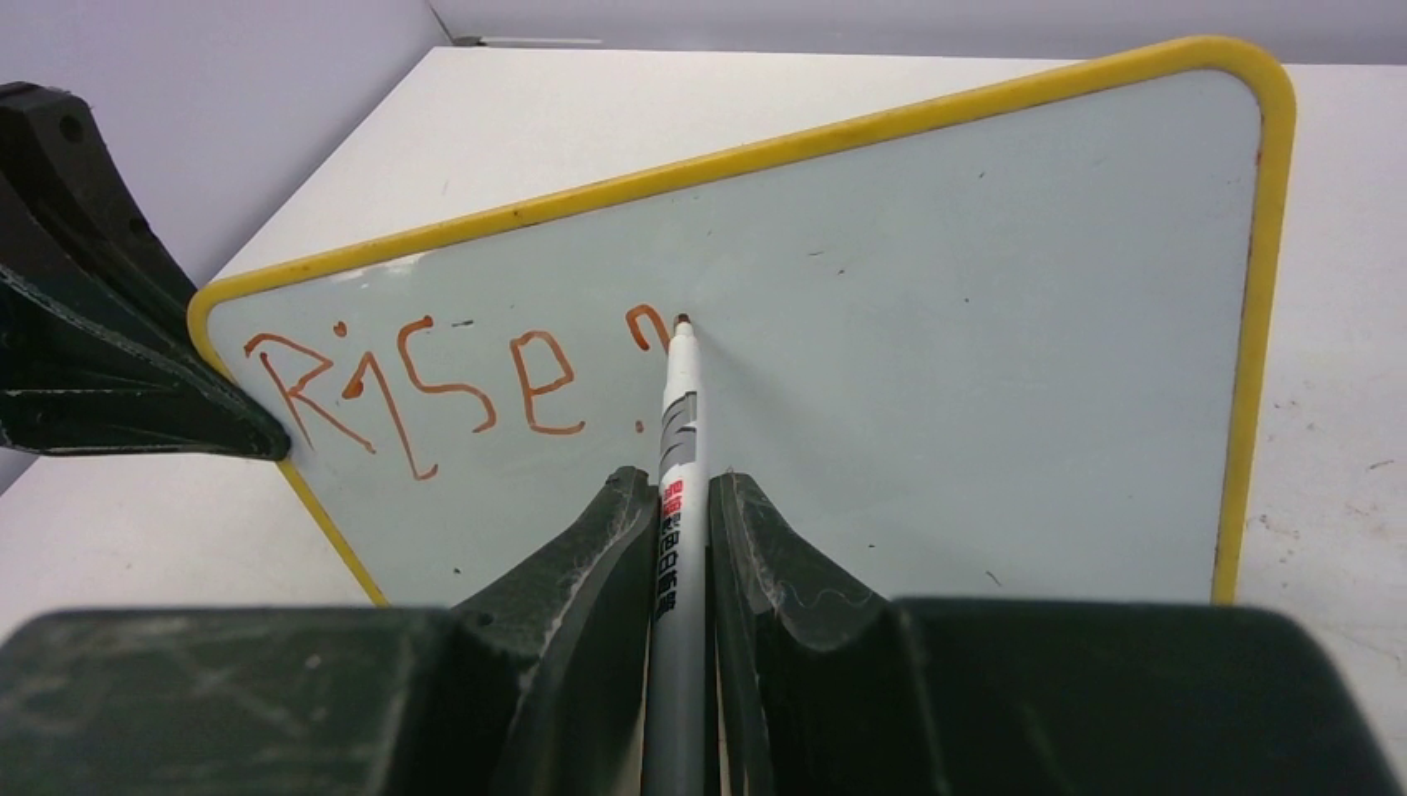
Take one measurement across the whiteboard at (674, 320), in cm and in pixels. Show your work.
Real size ≈ 29.8 cm
Endpoints: (191, 322), (1266, 319)
Size in the image = √((1266 − 191)² + (322 − 319)²) = 1075 px
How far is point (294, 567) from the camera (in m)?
0.43
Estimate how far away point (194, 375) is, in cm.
22.3
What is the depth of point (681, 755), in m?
0.09
